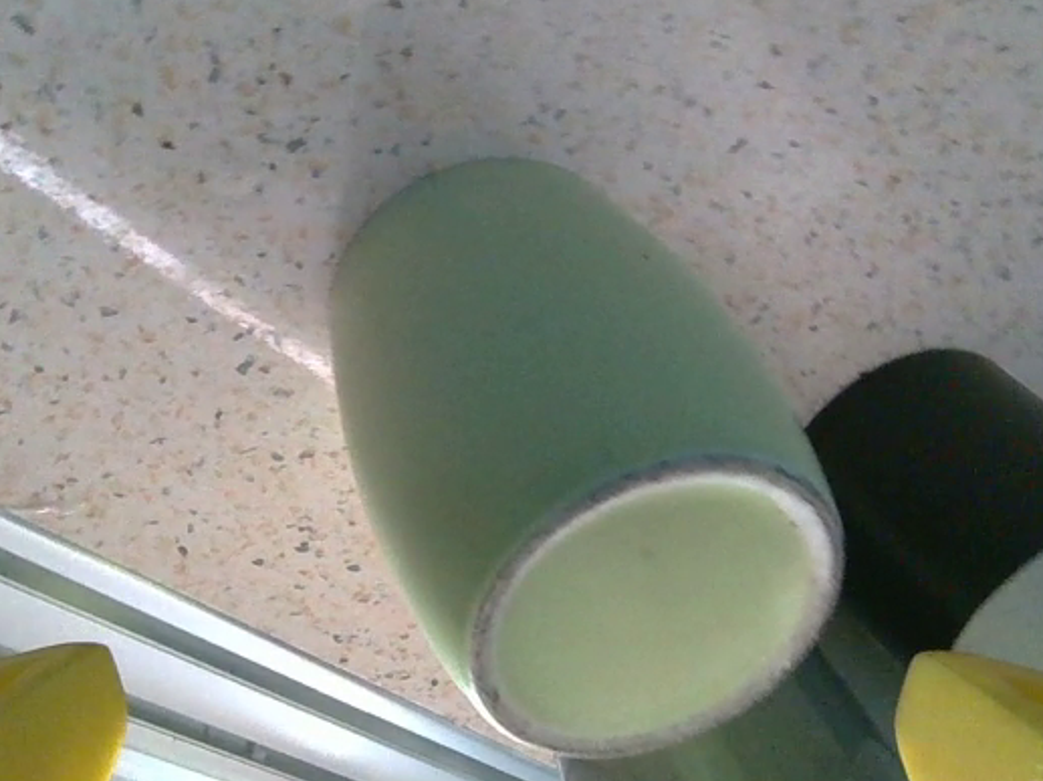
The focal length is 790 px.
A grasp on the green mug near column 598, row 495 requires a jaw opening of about 65 millimetres.
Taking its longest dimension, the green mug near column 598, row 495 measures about 120 millimetres.
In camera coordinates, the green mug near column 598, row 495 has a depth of 98 millimetres.
